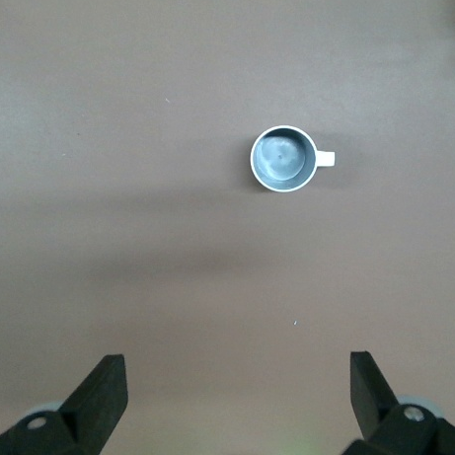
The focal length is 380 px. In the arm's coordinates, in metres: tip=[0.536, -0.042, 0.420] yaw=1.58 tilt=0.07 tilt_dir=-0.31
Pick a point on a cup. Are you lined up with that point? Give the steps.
Cup: at (285, 159)
Where the gripper would land: (261, 206)
Offset right in the image ≈ 0.037 m
Offset up in the image ≈ 0.072 m
Image right, in the arm's axes = (cos(yaw), sin(yaw)) = (cos(1.58), sin(1.58)) = (-0.009, 1.000)
Image up, in the arm's axes = (-sin(yaw), cos(yaw)) = (-1.000, -0.009)
Move = offset right · image right + offset up · image up = 0.037 · (-0.009, 1.000) + 0.072 · (-1.000, -0.009) = (-0.072, 0.036) m
Goal = tip + move = (0.536, -0.042) + (-0.072, 0.036) = (0.464, -0.006) m
Distance to move = √((-0.072)² + 0.036²) = 0.080 m
Lined up (within 0.02 m)? 0.080 ≥ 0.02, so no
